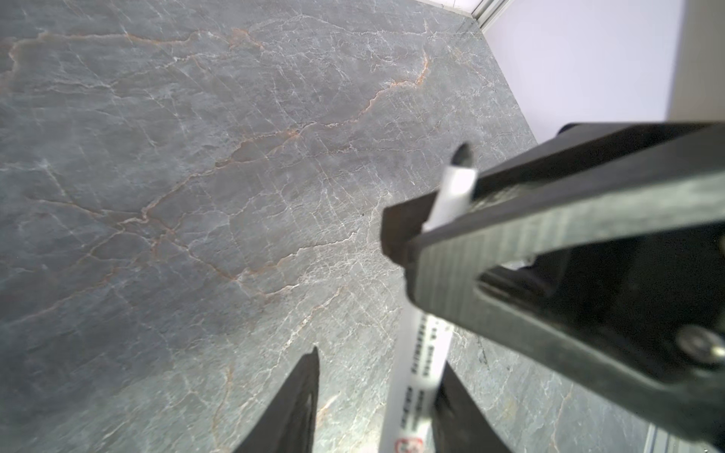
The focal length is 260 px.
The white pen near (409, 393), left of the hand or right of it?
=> Right
